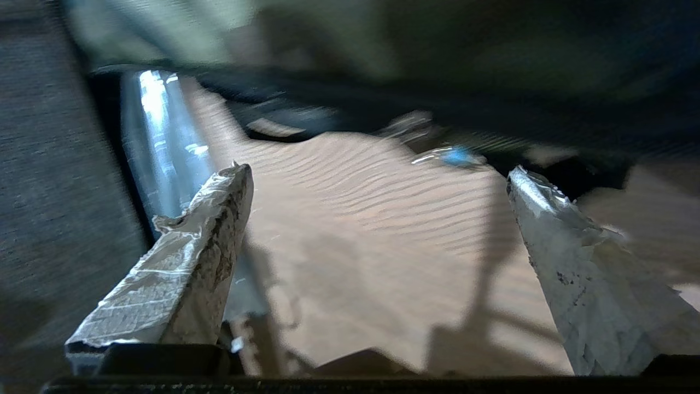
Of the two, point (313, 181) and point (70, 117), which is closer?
point (313, 181)

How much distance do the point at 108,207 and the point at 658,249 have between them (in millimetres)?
613

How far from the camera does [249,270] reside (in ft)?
1.877

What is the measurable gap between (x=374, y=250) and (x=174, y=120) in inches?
13.83

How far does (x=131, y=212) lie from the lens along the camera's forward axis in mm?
534

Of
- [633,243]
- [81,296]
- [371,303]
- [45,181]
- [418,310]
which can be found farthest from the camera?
[81,296]

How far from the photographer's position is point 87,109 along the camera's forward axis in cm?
47.2

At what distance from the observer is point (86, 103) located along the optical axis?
47.0 cm

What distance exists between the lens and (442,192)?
28.7cm

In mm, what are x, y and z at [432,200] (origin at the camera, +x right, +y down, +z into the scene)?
(68, -1, 296)

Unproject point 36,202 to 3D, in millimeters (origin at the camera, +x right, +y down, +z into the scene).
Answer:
(-402, 2, 449)

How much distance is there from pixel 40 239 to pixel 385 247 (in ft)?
1.484

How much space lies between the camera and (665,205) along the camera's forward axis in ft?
0.635

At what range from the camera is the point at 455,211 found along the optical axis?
0.285 meters

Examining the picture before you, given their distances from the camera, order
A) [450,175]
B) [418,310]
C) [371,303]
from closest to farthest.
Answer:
[450,175]
[418,310]
[371,303]

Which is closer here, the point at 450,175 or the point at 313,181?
the point at 450,175

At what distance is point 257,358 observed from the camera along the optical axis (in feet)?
2.383

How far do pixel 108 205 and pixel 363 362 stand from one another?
0.423 metres

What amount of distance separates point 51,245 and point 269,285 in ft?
0.971

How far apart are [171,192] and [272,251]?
174 millimetres

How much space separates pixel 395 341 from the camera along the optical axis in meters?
0.398

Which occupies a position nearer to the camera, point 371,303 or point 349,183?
point 349,183

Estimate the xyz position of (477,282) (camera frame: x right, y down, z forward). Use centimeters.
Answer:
(10.6, 6.9, 29.6)
